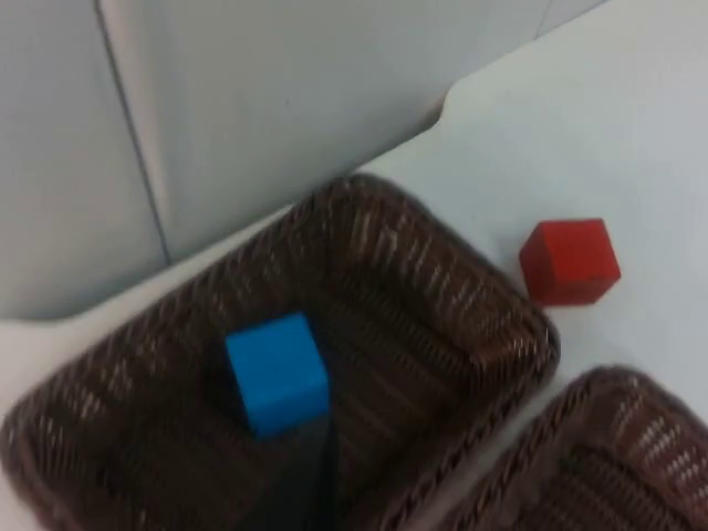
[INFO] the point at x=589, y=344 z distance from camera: 49.9 centimeters.
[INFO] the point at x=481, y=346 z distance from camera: 45.6 centimeters.
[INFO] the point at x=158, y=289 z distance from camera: 47.6 centimeters.
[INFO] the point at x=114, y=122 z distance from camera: 38.8 centimeters.
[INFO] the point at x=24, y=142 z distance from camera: 35.8 centimeters.
